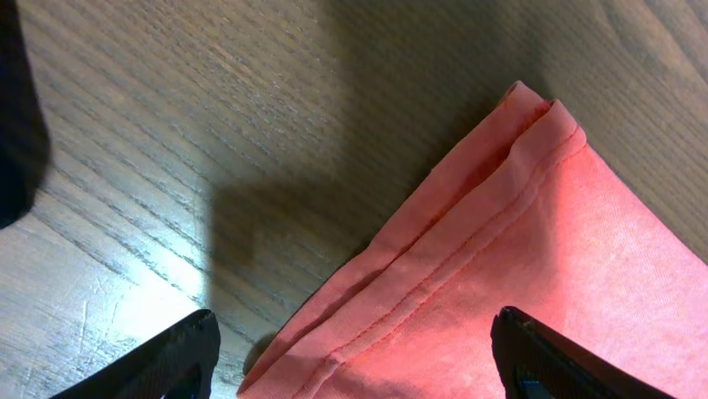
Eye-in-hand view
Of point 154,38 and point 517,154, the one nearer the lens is point 154,38.
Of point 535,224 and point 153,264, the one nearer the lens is point 153,264.
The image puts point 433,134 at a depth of 0.136 meters.
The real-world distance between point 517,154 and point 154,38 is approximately 0.132 meters.
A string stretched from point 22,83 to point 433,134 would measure 0.133 meters.
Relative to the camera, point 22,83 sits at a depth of 0.108 meters.
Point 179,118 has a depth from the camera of 0.118 meters.
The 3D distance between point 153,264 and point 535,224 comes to 0.144 meters.
